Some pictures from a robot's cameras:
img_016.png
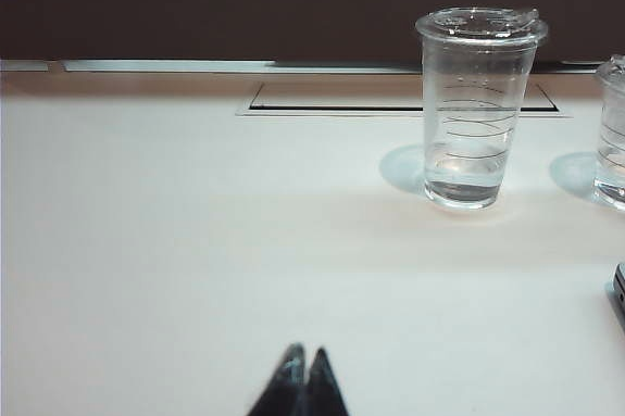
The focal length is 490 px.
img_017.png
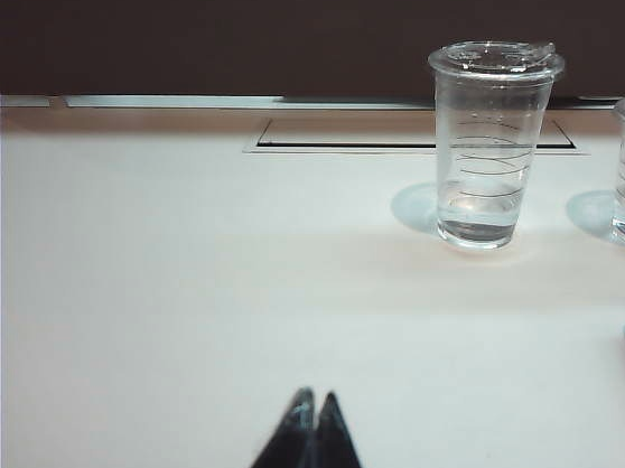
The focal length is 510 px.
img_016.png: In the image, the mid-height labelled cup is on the right.
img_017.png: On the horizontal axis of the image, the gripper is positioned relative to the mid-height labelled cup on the left.
